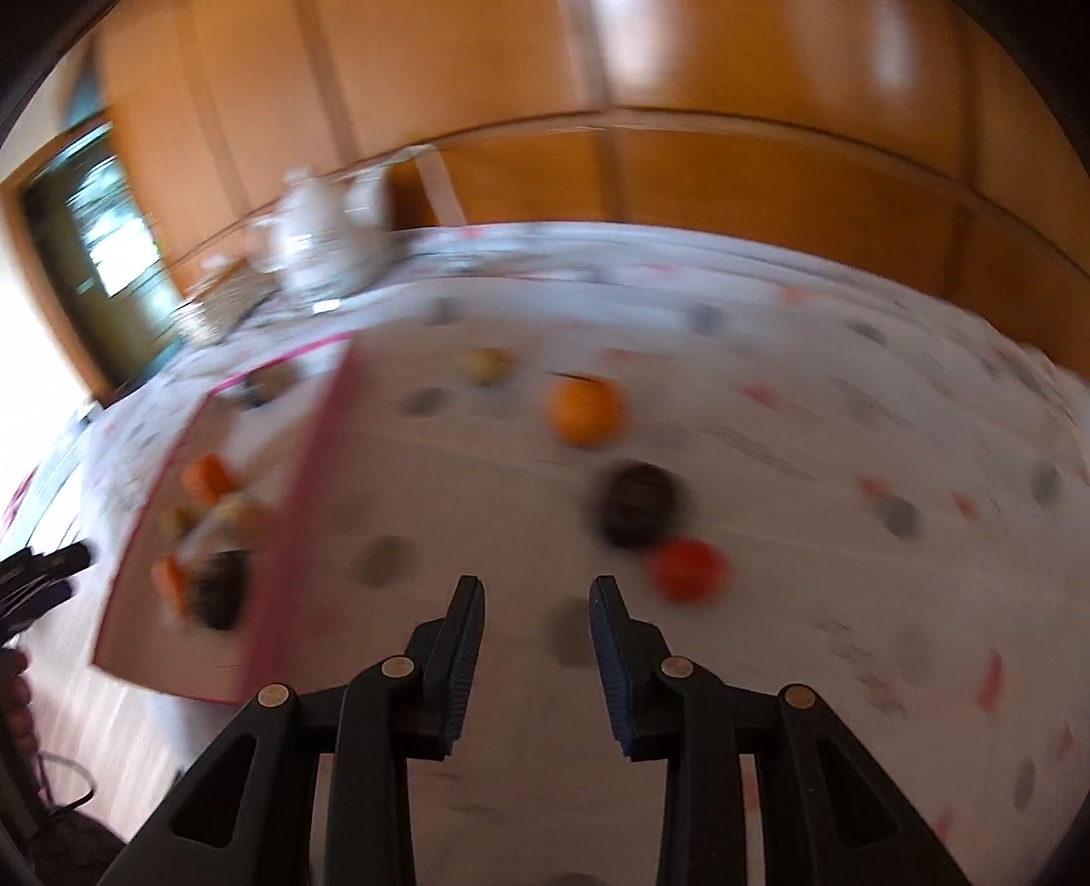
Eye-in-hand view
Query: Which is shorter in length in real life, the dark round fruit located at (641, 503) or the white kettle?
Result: The dark round fruit.
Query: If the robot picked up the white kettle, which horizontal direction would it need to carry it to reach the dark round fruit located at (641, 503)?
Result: Right.
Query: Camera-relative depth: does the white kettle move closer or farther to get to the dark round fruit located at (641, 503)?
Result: Closer.
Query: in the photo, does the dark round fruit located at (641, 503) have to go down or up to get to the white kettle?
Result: Up.
